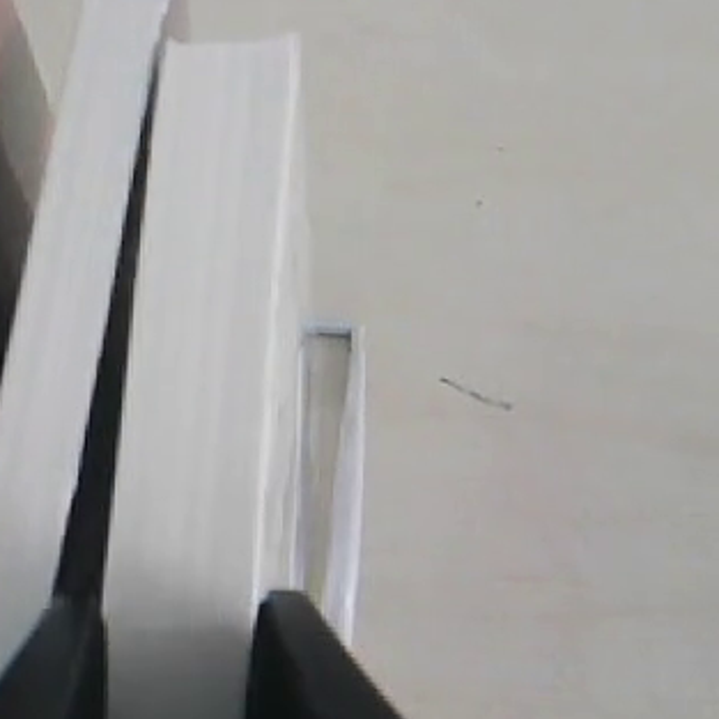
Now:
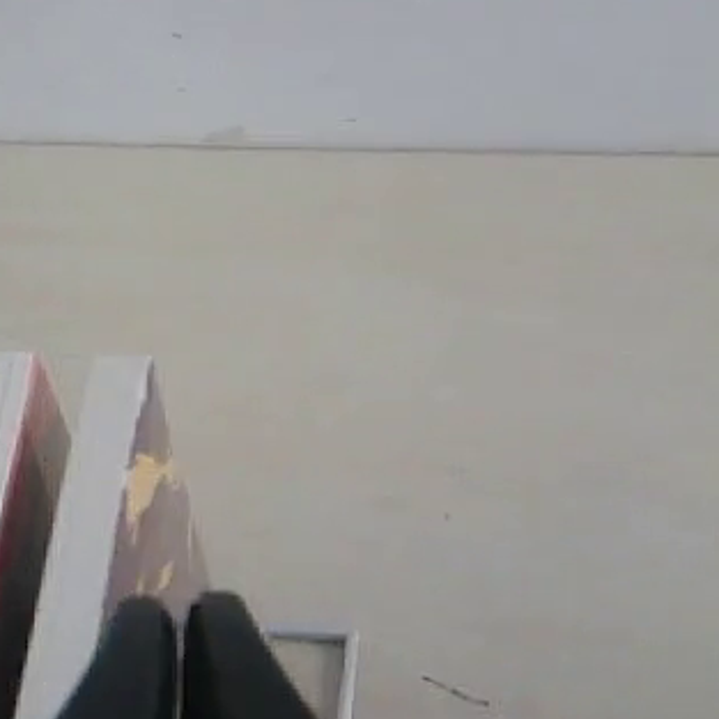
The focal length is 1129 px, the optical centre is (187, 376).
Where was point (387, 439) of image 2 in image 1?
[414, 111]
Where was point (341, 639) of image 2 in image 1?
[346, 334]
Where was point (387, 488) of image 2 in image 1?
[411, 168]
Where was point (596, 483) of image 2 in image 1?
[654, 165]
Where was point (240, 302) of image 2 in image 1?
out of view
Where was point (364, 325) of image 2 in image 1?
out of view
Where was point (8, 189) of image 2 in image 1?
out of view
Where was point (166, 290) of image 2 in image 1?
out of view
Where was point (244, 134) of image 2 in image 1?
out of view
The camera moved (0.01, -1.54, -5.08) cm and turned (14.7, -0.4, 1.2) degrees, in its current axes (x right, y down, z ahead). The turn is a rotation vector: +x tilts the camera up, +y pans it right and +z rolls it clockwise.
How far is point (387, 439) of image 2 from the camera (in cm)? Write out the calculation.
In image 1: (414, 111)
Lens distortion: small
With the camera's turn undone = (414, 111) rotated by (-14.7, 0.4, -1.2) degrees = (414, 401)
Disparity in y = 401 - 439 = -38 px
Pixels from centre = 401 - 376 = 25 px
Depth = (focal length * move down - pixels from centre * move ahead) / disparity = (1129 * (-1.54) - 25 * (-5.08)) / (-38) = (-1738.66 - (-127)) / (-38) = -1611.66 / (-38) = 42.4 cm
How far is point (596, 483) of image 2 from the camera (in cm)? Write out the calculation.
In image 1: (654, 165)
Lens distortion: small
With the camera's turn undone = (654, 165) rotated by (-14.7, 0.4, -1.2) degrees = (654, 447)
Disparity in x = 654 - 596 = 58 px
Pixels from centre = 654 - 187 = 467 px
Depth = (focal length * move right - pixels from centre * move ahead) / disparity = (1129 * 0.01 - 467 * (-5.08)) / 58 = (11.29 - (-2372.36)) / 58 = 2383.65 / 58 = 41.1 cm
